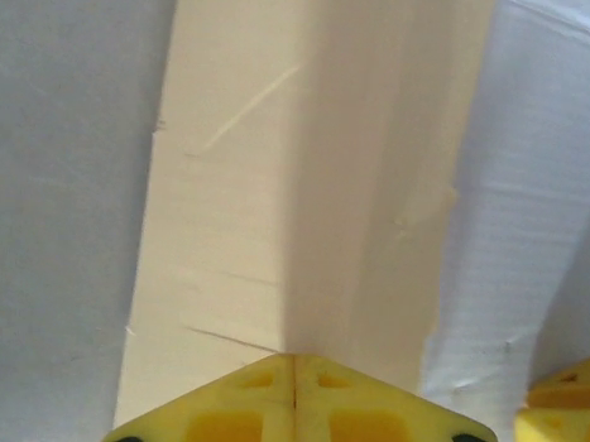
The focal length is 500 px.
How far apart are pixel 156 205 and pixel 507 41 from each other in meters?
0.102

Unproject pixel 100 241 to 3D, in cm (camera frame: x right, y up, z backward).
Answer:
(-4.0, -0.4, -10.1)

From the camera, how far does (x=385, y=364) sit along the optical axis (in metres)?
0.134

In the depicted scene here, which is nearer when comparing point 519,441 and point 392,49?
point 392,49

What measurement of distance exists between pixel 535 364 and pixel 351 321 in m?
0.077

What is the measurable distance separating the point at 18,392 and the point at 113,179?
47 millimetres

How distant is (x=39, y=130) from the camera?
0.092 meters

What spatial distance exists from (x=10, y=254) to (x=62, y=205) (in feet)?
0.044

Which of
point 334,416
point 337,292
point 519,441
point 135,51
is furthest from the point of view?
point 519,441

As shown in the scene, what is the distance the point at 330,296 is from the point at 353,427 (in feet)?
0.162

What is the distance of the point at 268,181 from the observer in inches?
4.29

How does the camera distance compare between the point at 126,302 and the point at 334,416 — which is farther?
the point at 126,302

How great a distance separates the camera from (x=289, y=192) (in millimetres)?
111

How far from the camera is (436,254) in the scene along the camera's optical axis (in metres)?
0.135

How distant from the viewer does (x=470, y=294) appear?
0.477 feet

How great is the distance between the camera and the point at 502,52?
133 mm

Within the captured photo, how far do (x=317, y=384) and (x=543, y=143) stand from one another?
0.354 feet

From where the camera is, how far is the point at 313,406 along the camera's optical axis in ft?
0.236

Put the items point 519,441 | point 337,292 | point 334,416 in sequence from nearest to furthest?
point 334,416, point 337,292, point 519,441

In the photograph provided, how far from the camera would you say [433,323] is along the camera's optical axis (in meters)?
0.141

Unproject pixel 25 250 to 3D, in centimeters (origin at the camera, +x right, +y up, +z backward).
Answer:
(-5.2, -0.6, -9.6)

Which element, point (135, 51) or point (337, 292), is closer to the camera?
point (135, 51)

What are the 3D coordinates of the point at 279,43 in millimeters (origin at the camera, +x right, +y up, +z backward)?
(-3, 38, -105)
